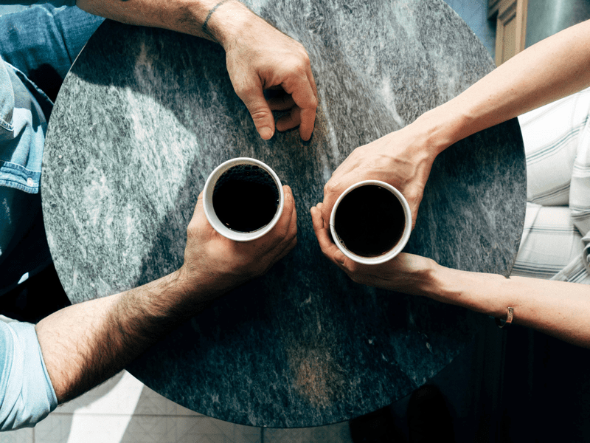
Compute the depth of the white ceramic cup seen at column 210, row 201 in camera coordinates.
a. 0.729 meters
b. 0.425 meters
b
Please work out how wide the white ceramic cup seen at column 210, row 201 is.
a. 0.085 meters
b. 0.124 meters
a
